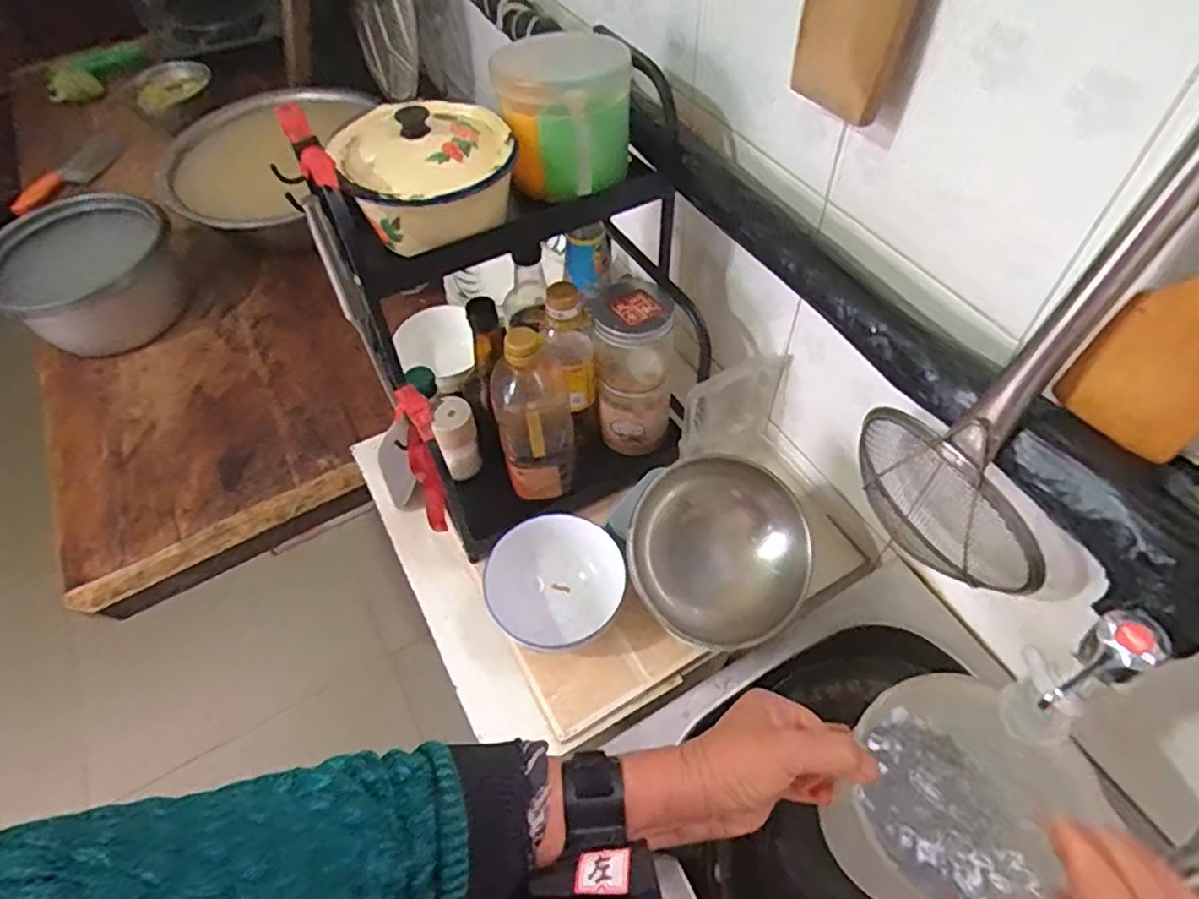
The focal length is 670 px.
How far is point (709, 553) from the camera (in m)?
0.60
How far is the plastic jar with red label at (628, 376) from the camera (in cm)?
76.9
